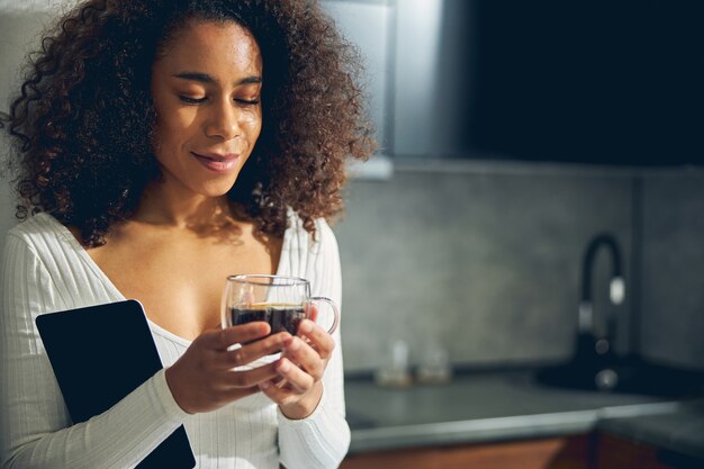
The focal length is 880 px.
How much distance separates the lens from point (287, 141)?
1.42 metres

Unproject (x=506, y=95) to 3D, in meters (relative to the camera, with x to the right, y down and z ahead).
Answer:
(0.41, -0.37, 2.32)

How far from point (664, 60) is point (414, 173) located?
77 centimetres

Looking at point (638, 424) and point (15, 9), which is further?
point (638, 424)

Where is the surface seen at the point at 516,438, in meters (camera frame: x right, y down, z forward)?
(0.40, 0.50, 2.17)

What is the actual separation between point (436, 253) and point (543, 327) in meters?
0.47

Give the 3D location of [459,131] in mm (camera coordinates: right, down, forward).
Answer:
(277, -266, 2271)

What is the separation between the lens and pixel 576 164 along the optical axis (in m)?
2.44

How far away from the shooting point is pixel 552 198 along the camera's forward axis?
2.87m

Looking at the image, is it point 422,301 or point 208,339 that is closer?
point 208,339

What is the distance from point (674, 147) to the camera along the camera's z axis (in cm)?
244

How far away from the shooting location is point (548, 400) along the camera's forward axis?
239 centimetres

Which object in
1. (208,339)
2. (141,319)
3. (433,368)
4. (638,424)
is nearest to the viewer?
(208,339)

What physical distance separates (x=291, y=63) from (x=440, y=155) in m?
0.95

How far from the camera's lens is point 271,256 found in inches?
55.9

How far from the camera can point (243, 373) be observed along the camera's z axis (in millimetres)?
1028

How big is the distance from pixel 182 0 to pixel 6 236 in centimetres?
44

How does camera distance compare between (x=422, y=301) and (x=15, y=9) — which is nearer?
(x=15, y=9)

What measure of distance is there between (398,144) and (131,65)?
105cm

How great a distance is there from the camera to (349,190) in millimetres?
2555

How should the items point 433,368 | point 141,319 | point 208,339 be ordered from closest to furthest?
point 208,339, point 141,319, point 433,368

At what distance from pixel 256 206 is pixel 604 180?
1.80 metres

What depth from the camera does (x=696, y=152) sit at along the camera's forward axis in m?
2.40
